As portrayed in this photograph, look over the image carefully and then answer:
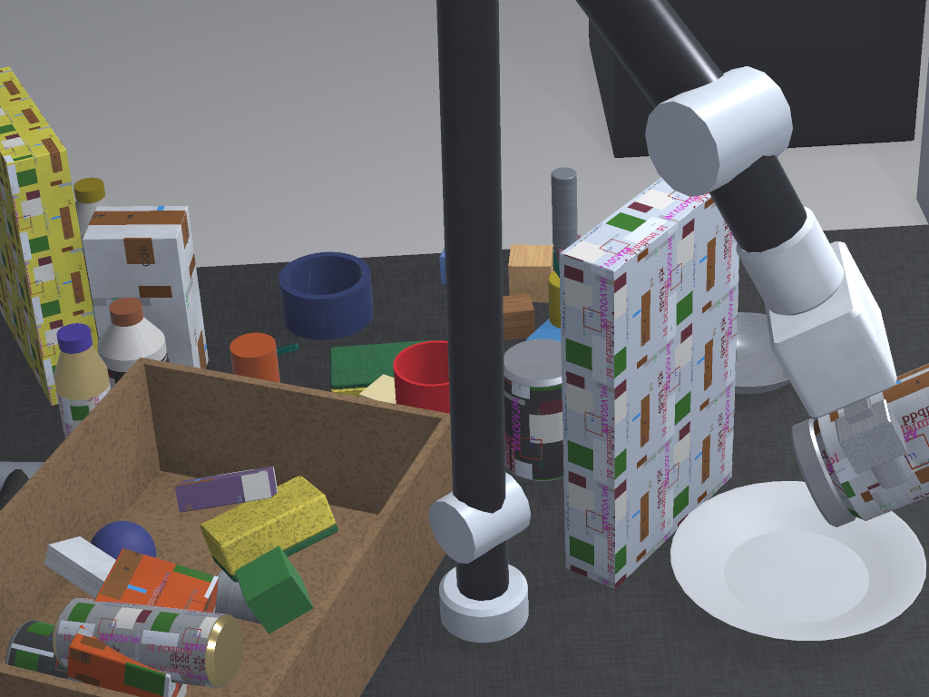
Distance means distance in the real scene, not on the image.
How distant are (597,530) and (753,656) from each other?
163 mm

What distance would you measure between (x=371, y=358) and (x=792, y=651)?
1.752 feet

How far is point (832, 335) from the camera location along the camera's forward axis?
1.151m

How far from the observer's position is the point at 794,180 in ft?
11.592

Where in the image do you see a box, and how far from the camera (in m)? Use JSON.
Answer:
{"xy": [38, 235], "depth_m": 1.878}

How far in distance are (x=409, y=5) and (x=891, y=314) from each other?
92.41 inches

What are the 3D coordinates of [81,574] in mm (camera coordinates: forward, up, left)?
(1596, -176, 299)

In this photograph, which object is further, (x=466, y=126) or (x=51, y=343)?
(x=51, y=343)

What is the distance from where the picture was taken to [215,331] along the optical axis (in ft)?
6.803

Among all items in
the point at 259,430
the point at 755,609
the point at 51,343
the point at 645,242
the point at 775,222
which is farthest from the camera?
the point at 51,343

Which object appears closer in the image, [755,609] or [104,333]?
[755,609]

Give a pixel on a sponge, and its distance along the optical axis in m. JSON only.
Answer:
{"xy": [269, 525], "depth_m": 1.659}

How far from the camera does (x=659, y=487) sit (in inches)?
67.57

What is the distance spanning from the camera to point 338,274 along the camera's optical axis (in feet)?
6.909

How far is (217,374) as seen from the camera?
1789 millimetres

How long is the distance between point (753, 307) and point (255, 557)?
0.651 metres

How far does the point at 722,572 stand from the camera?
171.4 centimetres

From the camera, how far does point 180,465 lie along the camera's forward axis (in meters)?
1.858

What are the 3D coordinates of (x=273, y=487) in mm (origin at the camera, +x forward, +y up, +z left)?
(1685, -115, 157)
